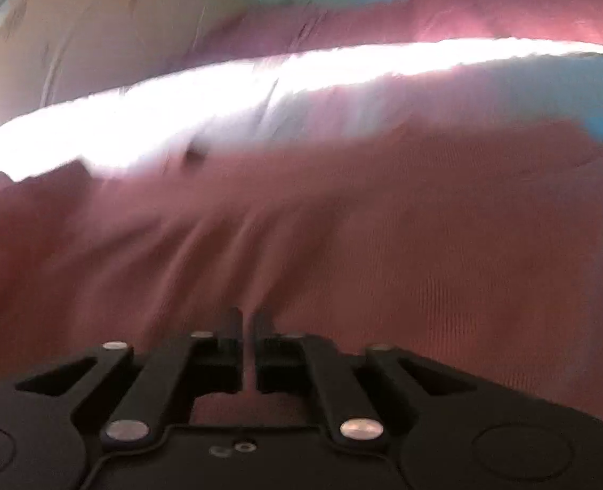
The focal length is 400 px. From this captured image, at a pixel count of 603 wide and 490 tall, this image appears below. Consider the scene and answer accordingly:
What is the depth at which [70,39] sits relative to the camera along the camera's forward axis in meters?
0.891

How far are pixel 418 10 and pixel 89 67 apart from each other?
3.676ft

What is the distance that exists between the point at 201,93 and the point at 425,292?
33.8 cm

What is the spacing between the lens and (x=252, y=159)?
0.278 metres

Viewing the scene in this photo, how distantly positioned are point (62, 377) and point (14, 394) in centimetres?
1.4

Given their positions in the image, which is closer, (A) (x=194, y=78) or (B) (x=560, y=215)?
(B) (x=560, y=215)

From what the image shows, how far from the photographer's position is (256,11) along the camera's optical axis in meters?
1.732

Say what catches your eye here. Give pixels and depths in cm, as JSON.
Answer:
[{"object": "cream headboard", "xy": [85, 37], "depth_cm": 94.1}]

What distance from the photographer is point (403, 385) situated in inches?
2.94

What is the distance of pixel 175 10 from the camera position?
1.313m

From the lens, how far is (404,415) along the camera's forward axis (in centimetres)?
6.9

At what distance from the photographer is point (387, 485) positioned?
0.049m

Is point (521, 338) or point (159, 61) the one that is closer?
point (521, 338)

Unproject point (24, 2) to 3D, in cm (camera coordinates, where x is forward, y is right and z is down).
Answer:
(72.4, -71.7, -65.0)

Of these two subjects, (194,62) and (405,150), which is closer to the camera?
(405,150)

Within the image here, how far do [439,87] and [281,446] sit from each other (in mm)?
299

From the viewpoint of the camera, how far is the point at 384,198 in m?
0.212

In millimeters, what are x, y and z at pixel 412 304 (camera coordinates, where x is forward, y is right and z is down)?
(165, 48, 25)
